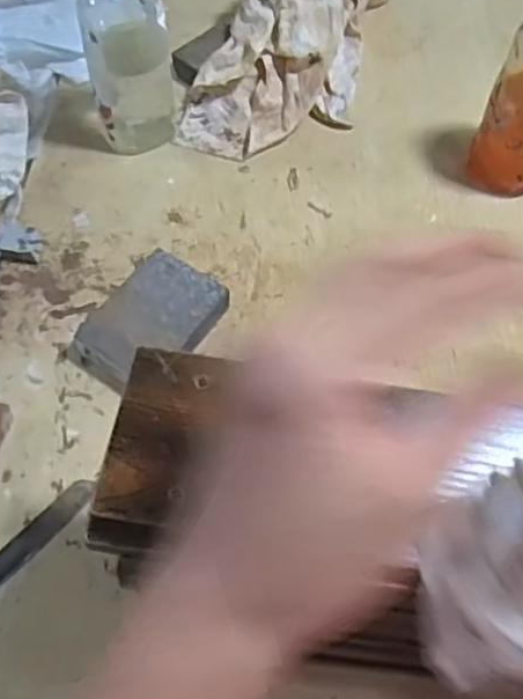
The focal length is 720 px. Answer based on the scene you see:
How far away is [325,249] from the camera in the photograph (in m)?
0.59

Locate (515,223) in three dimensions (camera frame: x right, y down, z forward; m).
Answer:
(0.215, -0.106, 0.599)

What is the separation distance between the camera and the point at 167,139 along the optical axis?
0.64m

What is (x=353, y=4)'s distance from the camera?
0.66 meters

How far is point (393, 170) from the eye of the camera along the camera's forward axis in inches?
24.86

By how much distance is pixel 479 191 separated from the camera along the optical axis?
621 millimetres

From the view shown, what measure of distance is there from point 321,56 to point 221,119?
0.10 m

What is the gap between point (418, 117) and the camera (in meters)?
0.66

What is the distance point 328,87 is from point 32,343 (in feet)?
1.17

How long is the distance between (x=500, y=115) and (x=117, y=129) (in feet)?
1.04

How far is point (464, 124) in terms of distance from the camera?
0.65 metres

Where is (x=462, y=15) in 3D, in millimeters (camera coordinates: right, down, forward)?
(211, -350, 739)

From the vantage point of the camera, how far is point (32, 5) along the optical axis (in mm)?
673

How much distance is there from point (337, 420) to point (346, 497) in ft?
0.06

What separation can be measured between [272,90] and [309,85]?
0.112ft

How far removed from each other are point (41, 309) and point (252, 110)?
0.870 feet

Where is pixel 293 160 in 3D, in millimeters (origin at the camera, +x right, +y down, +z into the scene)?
(28, -168, 631)

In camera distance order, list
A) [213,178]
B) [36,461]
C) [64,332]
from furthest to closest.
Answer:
[213,178]
[64,332]
[36,461]

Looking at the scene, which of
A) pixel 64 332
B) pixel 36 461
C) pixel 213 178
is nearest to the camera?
pixel 36 461

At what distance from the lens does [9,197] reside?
1.950 ft

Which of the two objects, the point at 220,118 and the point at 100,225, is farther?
the point at 220,118

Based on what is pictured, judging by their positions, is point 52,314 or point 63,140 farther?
point 63,140

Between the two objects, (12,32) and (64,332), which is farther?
(12,32)
